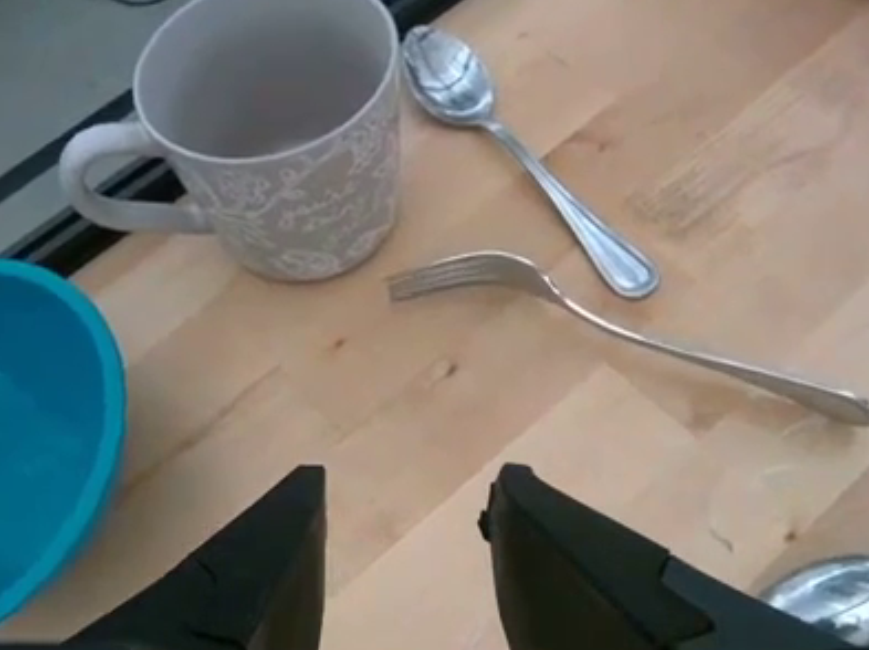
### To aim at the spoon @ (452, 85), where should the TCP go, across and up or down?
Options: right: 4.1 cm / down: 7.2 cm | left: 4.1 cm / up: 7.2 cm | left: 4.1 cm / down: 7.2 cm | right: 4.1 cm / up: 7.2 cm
right: 4.1 cm / up: 7.2 cm

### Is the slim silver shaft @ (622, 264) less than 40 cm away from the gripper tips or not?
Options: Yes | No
Yes

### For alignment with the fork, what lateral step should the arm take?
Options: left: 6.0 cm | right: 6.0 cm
right: 6.0 cm

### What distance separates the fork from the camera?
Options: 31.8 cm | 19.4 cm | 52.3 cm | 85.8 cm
31.8 cm

